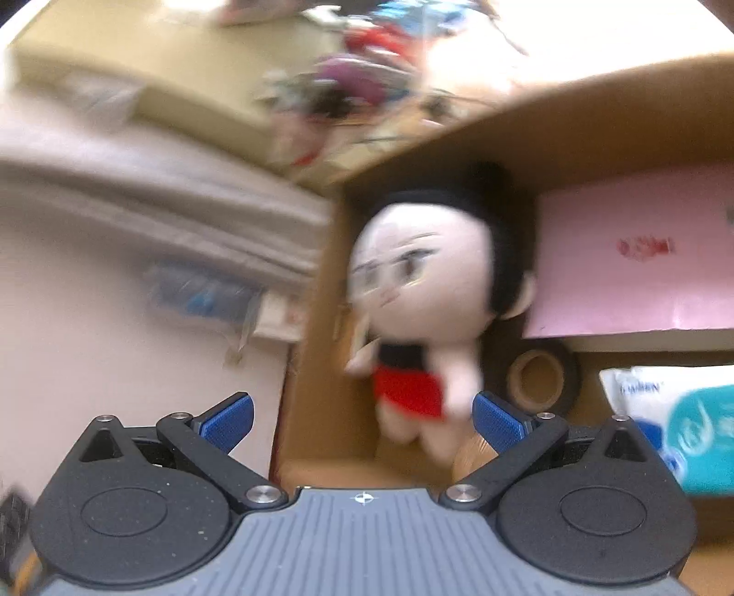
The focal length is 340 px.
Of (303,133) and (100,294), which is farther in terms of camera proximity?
(100,294)

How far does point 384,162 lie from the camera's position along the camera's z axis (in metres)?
0.27

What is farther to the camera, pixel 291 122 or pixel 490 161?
pixel 291 122

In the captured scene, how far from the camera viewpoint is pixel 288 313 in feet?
4.09

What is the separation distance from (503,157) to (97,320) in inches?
51.32

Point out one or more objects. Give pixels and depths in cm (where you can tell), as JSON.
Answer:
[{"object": "tape roll", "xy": [542, 378], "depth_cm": 23.1}, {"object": "pink sheet", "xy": [633, 271], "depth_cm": 17.4}, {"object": "tissue pack", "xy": [679, 427]}]

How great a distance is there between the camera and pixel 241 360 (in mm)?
1344

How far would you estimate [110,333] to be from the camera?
38.48 inches

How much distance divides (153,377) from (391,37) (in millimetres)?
1391

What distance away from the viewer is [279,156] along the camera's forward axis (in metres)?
0.87

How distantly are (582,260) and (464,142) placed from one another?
0.12 meters

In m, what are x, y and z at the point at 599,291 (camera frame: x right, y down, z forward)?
(0.158, -0.013, 0.191)

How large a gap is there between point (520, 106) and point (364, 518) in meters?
0.24

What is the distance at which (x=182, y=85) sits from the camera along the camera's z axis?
2.562 feet

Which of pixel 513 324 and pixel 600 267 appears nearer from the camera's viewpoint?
pixel 600 267

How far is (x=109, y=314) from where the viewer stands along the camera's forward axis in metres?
0.97

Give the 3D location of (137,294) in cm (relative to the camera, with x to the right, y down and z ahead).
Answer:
(-83.9, -5.8, 103.5)

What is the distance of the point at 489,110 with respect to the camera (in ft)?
0.65
